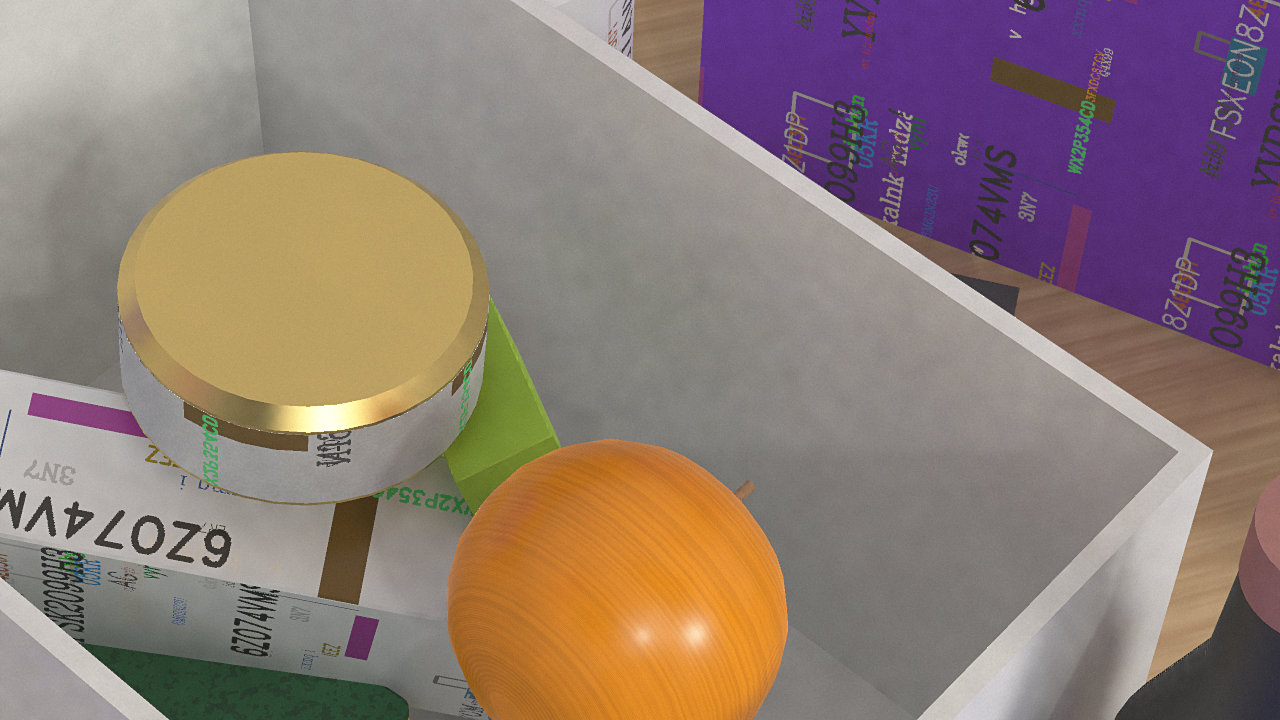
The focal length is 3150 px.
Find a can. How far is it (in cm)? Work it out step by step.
Pixel: (302, 327)
Endpoints: (118, 317), (485, 339)
Size in the image = sqrt((485 - 118)^2 + (339 - 317)^2) = 368 px
Physical size: about 8.3 cm
Distance from the camera = focal length * physical size / size in the image = 3150 * 8.3 / 368 = 71.0 cm
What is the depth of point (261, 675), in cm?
79.5
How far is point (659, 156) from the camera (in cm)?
74.2
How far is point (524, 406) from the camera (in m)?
0.74
